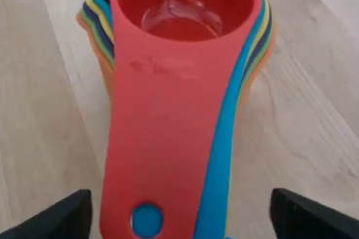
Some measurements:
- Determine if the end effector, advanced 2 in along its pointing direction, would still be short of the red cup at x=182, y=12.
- Yep.
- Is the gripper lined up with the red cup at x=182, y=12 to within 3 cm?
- Nope.
